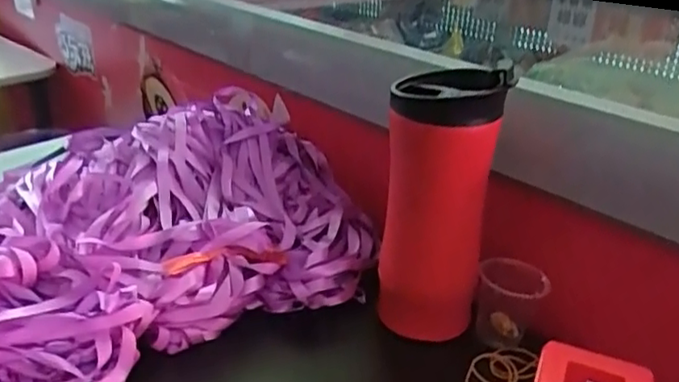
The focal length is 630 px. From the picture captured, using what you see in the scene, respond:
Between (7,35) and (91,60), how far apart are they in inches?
23.53

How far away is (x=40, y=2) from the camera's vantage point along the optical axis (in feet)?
4.769

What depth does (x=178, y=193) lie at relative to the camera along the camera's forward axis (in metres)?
0.554

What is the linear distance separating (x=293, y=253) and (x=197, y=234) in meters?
0.079

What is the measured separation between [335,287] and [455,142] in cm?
16.5

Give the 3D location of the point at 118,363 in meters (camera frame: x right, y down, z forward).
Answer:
(-0.146, 0.114, 0.414)

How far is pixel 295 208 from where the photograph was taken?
1.831 feet

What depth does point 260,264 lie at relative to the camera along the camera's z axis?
0.484 m

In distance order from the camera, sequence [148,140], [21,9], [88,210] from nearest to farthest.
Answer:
[88,210] → [148,140] → [21,9]

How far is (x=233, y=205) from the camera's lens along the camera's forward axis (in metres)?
0.538

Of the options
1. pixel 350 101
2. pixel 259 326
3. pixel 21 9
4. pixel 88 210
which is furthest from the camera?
pixel 21 9

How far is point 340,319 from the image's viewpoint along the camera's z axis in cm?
48.8

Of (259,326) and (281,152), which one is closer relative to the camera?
(259,326)

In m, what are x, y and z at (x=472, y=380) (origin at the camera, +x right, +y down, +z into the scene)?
(0.092, 0.131, 0.431)

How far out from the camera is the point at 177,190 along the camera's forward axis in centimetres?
55.6

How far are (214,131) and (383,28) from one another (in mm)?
1175

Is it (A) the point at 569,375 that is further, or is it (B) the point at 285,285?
(B) the point at 285,285

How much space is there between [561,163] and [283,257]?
0.771 feet

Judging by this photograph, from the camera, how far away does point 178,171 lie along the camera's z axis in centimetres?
57.1

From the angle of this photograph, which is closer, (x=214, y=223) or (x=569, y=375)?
(x=569, y=375)

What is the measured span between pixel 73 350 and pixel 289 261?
167mm

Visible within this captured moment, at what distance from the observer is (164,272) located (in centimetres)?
46.5

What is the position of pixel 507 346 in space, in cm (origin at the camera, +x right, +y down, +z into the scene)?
(12.3, 11.4, 46.0)
